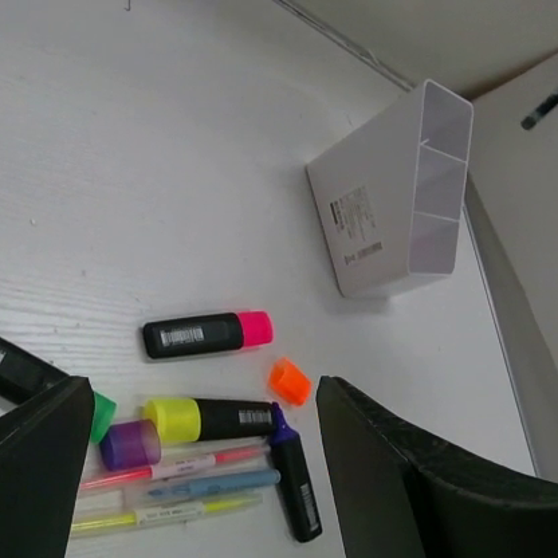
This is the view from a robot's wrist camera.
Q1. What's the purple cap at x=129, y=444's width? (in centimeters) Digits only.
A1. 3.3

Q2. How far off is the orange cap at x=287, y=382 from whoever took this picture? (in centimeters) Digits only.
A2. 39.6

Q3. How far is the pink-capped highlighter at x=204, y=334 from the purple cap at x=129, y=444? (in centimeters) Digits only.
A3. 9.3

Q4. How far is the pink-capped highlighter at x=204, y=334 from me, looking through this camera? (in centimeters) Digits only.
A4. 35.1

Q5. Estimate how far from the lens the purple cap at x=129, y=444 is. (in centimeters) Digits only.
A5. 29.3

